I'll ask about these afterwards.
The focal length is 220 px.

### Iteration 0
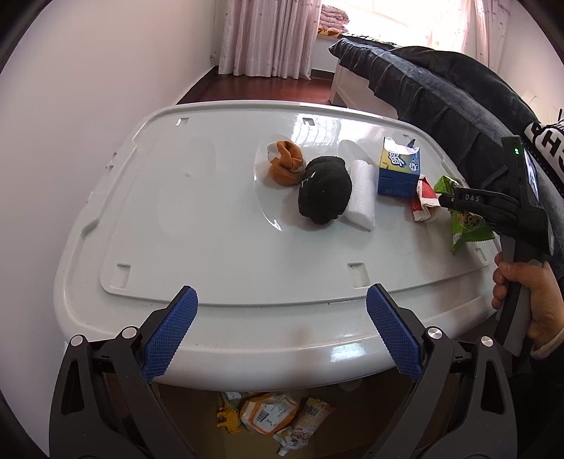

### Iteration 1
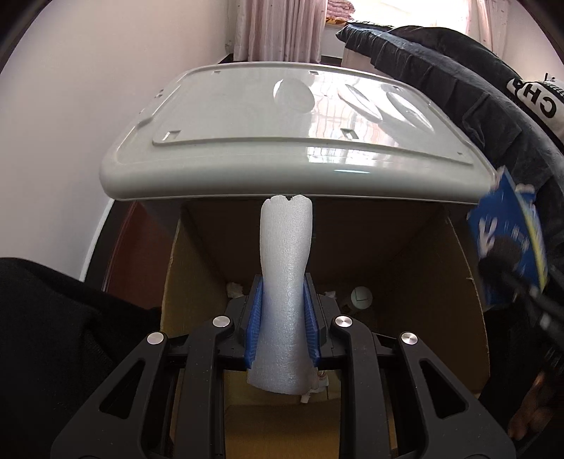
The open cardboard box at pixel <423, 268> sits 305 mm from the camera.
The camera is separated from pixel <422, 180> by 210 mm.
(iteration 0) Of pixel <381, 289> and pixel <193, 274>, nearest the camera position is pixel <381, 289>.
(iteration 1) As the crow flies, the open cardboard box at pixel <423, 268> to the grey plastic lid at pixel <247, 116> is 360 mm.
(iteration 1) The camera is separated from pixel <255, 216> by 262 mm.
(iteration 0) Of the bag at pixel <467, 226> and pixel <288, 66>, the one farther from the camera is pixel <288, 66>.
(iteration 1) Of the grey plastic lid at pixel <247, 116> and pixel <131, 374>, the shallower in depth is pixel <131, 374>.
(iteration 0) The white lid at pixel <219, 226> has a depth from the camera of 208 mm.
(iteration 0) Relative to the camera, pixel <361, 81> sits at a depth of 846 mm.
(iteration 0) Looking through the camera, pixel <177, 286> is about 166 mm away.
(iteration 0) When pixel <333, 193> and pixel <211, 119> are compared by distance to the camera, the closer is pixel <333, 193>.
